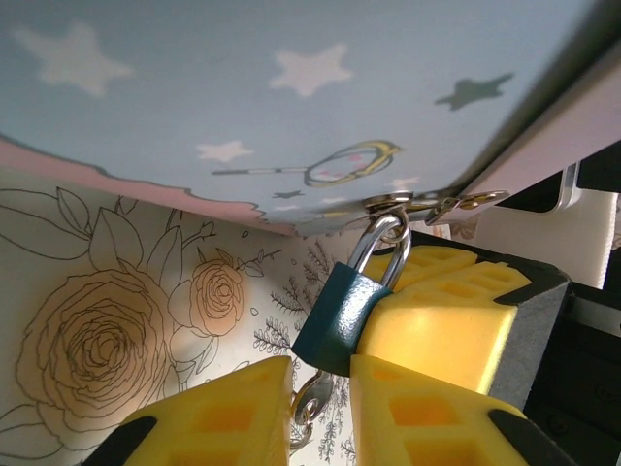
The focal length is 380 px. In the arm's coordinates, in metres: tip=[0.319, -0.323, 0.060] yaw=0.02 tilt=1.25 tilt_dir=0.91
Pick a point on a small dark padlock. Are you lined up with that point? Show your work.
Small dark padlock: at (340, 316)
Where the gripper would land if lowered vertically: (190, 374)
Offset right in the image ≈ -0.006 m, after correcting for the viewing angle (in raw pixels, the point is right of the landing spot)
Offset up in the image ≈ 0.012 m
Image right, in the arm's axes = (cos(yaw), sin(yaw)) = (cos(0.02), sin(0.02)) = (1.000, 0.020)
Image up, in the arm's axes = (-sin(yaw), cos(yaw)) = (-0.020, 1.000)
Move = offset right * image right + offset up * image up = -0.006 * (1.000, 0.020) + 0.012 * (-0.020, 1.000) = (-0.006, 0.012) m
Target = tip + move = (0.319, -0.323) + (-0.006, 0.012) = (0.313, -0.311) m
Length of the move = sqrt((-0.006)^2 + 0.012^2) = 0.013 m
Lined up (within 0.02 m)? 0.013 < 0.02, so yes
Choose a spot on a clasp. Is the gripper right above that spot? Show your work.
Clasp: at (390, 204)
Where the gripper would land if lowered vertically: (190, 374)
Offset right in the image ≈ 0.003 m
Offset up in the image ≈ 0.043 m
Image right, in the arm's axes = (cos(yaw), sin(yaw)) = (cos(0.02), sin(0.02)) = (1.000, 0.020)
Image up, in the arm's axes = (-sin(yaw), cos(yaw)) = (-0.020, 1.000)
Move = offset right * image right + offset up * image up = 0.003 * (1.000, 0.020) + 0.043 * (-0.020, 1.000) = (0.002, 0.043) m
Target = tip + move = (0.319, -0.323) + (0.002, 0.043) = (0.321, -0.280) m
Length of the move = sqrt(0.002^2 + 0.043^2) = 0.043 m
Lined up (within 0.02 m)? 0.043 >= 0.02, so no
